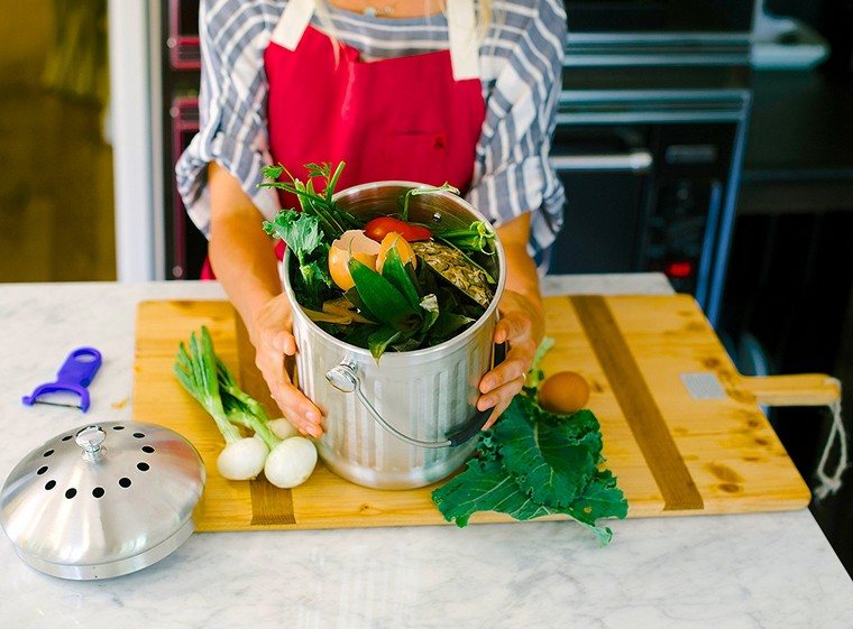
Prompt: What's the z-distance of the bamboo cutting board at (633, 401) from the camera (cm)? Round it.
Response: It's roughly 179 centimeters from the lens.

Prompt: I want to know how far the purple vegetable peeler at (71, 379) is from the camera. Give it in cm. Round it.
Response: About 177 centimeters from the camera.

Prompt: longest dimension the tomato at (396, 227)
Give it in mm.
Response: Roughly 62 millimeters.

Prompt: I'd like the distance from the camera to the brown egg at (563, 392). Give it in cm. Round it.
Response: About 173 centimeters from the camera.

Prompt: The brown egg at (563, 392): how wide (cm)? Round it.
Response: That'd be about 4 centimeters.

